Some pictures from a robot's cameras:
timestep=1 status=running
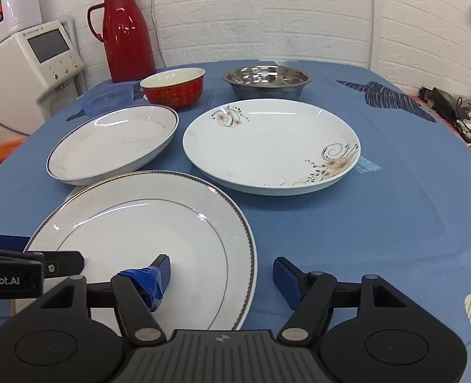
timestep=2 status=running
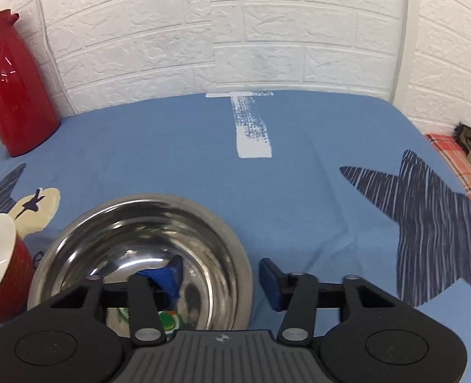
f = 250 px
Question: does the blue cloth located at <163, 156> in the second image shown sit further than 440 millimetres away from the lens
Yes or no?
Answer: no

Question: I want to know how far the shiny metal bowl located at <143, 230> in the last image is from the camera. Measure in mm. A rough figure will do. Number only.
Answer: 159

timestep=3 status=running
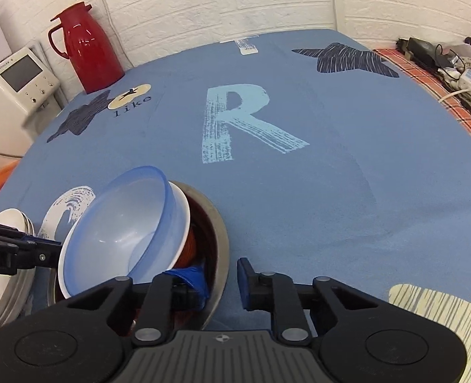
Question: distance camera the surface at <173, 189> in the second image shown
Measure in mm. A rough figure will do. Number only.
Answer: 247

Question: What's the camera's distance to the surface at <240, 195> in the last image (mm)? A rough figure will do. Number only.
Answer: 229

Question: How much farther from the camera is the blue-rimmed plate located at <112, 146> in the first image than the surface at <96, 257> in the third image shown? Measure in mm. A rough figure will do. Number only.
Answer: 151

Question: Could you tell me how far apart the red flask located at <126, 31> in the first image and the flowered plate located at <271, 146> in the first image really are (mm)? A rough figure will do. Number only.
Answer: 575

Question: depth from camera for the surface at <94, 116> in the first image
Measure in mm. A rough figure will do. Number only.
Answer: 365

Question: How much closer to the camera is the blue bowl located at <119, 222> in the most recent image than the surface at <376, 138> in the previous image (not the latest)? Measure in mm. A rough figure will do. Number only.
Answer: 140

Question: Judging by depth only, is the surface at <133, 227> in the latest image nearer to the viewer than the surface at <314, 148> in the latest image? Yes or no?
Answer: yes

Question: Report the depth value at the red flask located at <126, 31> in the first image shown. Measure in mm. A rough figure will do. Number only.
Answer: 538

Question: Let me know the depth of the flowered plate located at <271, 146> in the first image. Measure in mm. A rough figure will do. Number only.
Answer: 277

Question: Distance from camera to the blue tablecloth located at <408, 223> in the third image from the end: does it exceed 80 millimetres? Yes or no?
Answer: yes

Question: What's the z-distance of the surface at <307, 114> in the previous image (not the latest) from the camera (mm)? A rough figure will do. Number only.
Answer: 348

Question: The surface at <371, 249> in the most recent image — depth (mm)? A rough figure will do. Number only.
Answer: 167

